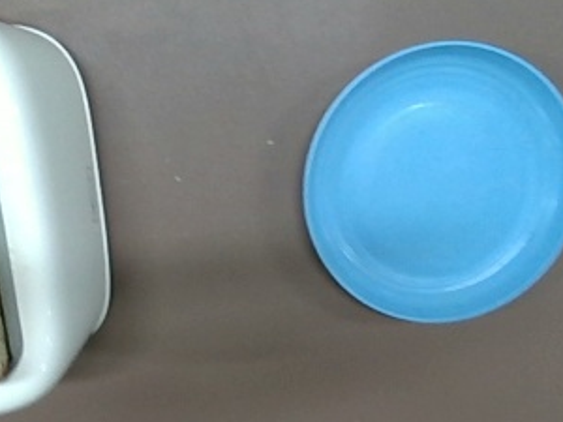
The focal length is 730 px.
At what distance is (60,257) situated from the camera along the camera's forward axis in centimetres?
40.5

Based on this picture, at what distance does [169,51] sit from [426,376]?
1.041 ft

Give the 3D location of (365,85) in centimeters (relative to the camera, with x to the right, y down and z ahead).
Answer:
(5.7, -8.5, 52.5)

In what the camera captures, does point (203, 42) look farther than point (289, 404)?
No

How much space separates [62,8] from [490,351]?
412mm

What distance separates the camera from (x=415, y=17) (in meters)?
0.541

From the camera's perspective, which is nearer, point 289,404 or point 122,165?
point 122,165

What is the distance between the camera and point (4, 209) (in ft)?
1.243

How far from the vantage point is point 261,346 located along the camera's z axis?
56.8 centimetres

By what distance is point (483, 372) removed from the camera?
1.912 ft

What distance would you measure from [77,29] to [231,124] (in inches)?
5.01

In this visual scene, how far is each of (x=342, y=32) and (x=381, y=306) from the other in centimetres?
19.9

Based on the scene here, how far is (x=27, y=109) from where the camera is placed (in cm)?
38.5

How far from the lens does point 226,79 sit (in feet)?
1.764

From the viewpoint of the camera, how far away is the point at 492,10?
21.41 inches

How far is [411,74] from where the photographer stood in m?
0.533

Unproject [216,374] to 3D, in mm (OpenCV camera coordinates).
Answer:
(-52, 130, 569)

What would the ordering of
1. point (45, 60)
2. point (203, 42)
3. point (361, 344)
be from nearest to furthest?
point (45, 60) < point (203, 42) < point (361, 344)

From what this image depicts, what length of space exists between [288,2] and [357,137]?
4.16 inches

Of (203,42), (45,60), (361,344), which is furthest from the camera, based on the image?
(361,344)

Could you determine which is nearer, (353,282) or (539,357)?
(353,282)

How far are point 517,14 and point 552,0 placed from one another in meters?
0.026

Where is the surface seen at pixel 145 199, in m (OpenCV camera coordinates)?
(-0.102, -0.008, 0.545)
